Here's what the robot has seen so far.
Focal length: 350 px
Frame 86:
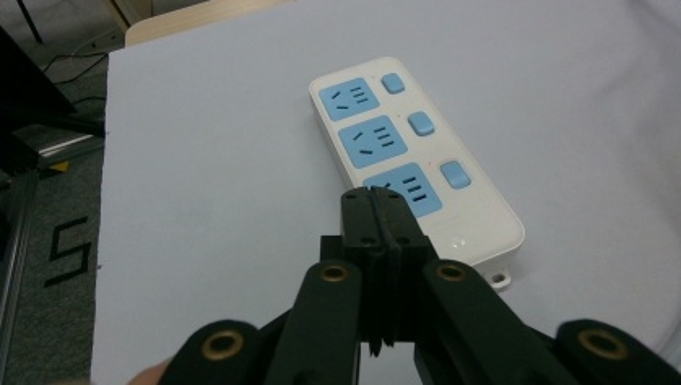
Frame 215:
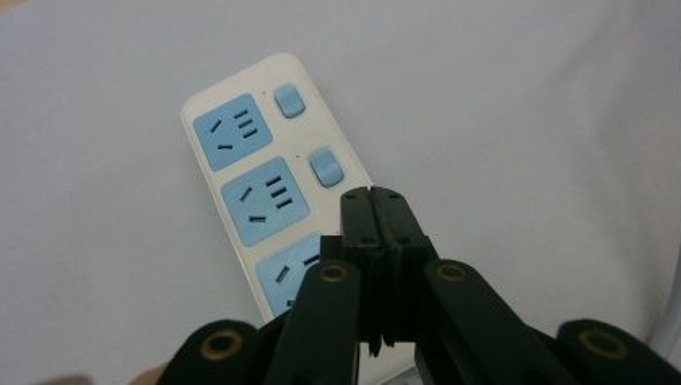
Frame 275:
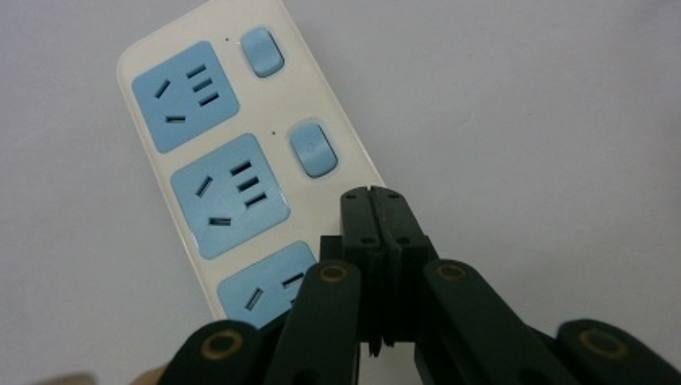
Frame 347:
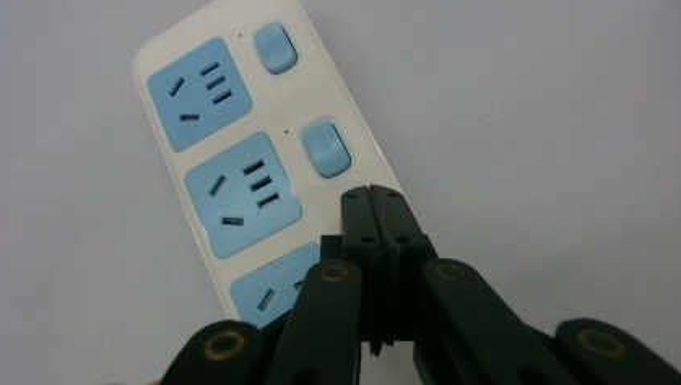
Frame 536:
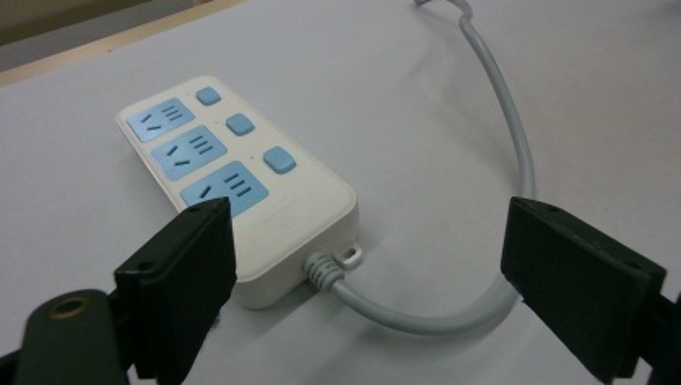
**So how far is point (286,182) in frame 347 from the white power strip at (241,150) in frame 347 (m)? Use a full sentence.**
The estimated distance from the white power strip at (241,150) in frame 347 to point (286,182) in frame 347 is 0.02 m.

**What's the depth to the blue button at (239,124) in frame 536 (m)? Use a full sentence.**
Relative to the camera, the blue button at (239,124) in frame 536 sits at a depth of 0.20 m.

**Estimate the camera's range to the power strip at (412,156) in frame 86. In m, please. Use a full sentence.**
Seen from the camera, the power strip at (412,156) in frame 86 lies at a depth of 0.21 m.

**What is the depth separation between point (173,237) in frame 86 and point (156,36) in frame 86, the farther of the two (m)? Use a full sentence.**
How much farther point (156,36) in frame 86 is than point (173,237) in frame 86 from the camera: 0.18 m.

